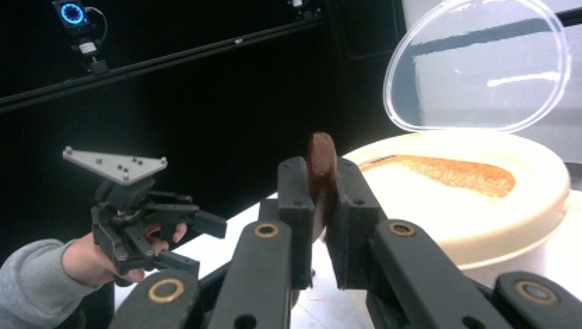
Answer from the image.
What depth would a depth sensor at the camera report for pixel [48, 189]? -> 0.976 metres
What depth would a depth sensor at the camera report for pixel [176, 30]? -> 1.118 metres
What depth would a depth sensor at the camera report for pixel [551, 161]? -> 0.221 metres
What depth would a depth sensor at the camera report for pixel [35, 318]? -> 0.324 metres
